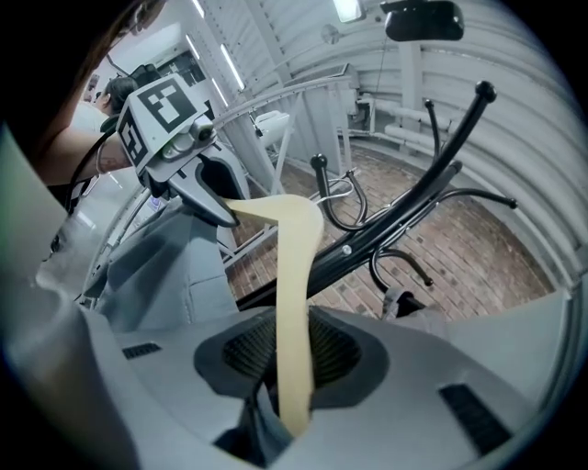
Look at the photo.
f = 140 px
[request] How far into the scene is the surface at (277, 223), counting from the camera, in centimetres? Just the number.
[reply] 13.3
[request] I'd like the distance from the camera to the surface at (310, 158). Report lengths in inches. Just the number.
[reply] 40.6
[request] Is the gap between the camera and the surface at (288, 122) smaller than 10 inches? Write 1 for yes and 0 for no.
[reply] 0
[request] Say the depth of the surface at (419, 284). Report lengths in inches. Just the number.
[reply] 18.8
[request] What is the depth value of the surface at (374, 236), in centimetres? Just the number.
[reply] 17.1
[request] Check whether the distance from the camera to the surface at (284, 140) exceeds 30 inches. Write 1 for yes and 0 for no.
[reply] 0
